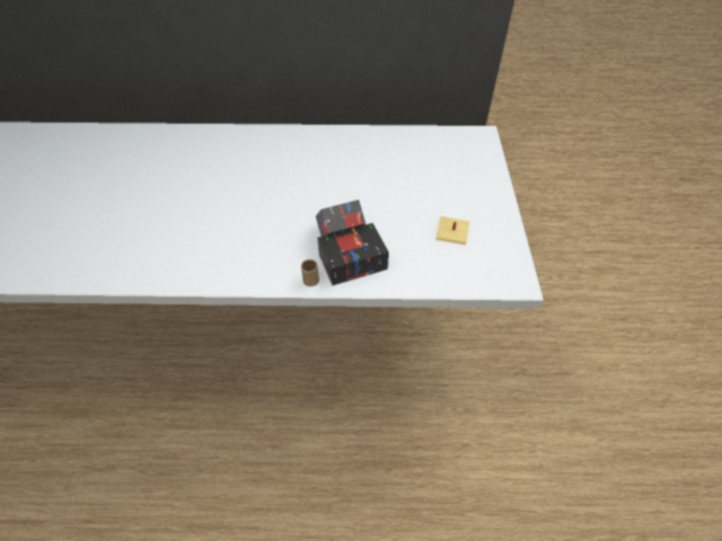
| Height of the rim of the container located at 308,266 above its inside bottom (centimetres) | 4.1cm |
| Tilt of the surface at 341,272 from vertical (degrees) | 1° |
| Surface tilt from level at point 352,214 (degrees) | 38° |
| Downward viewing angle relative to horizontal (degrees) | 51° |
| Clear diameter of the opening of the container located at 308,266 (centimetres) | 2.9cm |
